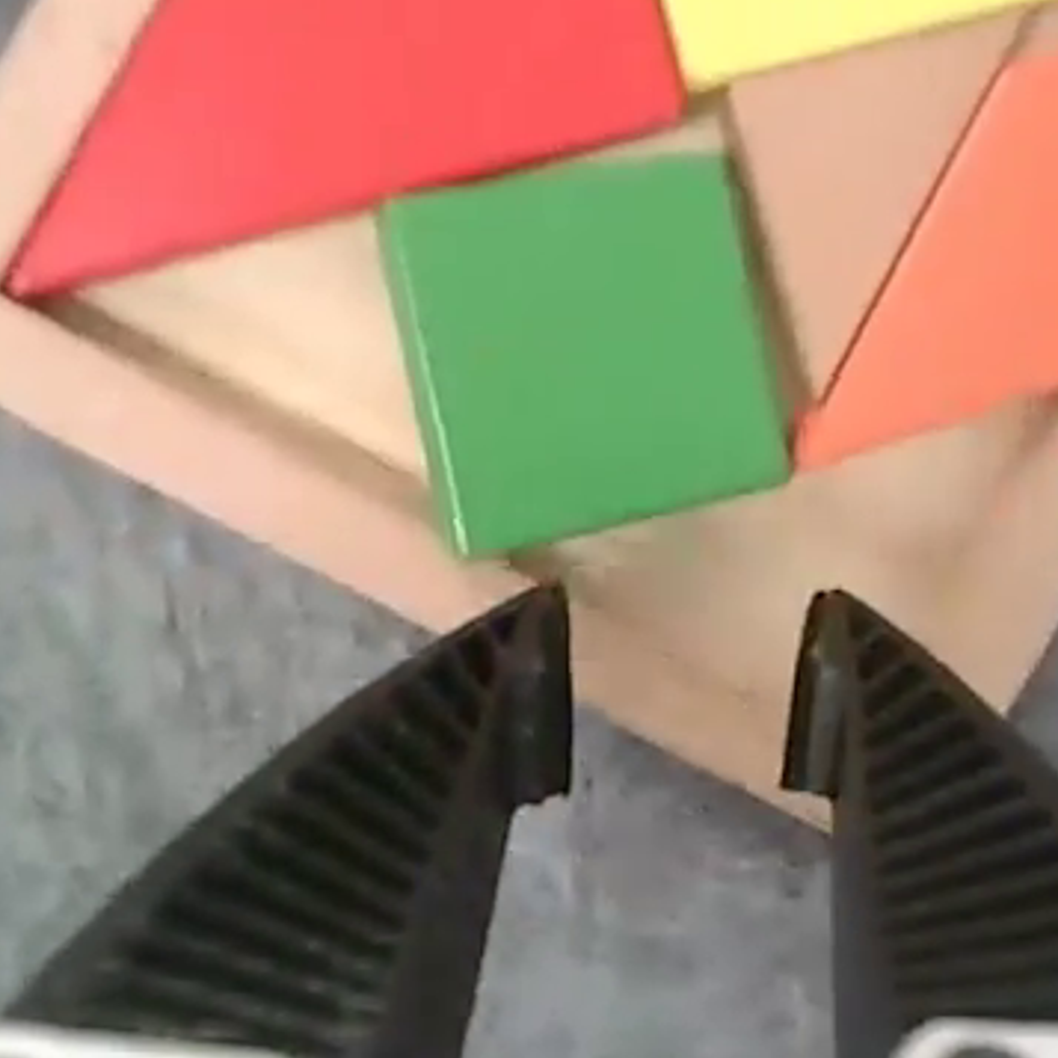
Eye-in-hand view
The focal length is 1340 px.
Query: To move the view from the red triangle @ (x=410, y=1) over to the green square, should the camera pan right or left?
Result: right
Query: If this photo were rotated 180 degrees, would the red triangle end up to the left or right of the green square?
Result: right
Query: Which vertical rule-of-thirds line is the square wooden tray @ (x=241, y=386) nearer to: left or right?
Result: left
